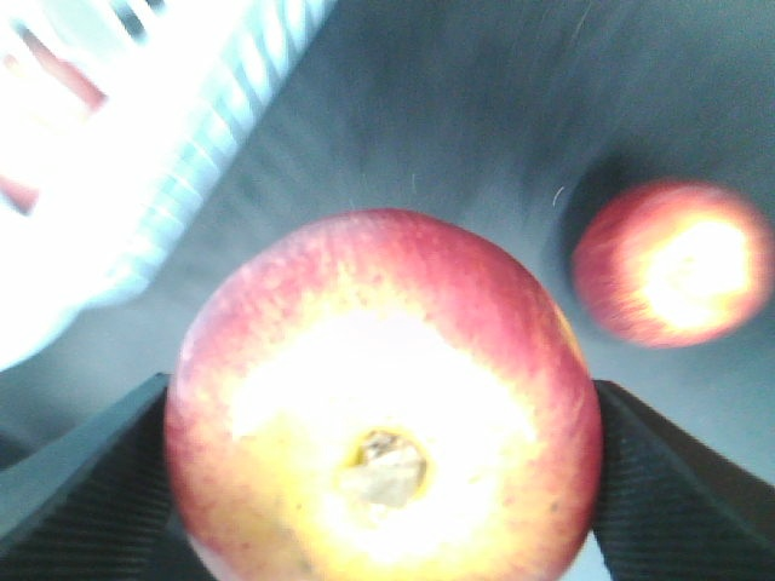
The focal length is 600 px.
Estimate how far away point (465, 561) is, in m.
0.089
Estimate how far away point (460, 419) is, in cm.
8.8
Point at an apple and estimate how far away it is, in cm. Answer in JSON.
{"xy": [383, 414], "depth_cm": 8.8}
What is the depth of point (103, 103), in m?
0.279
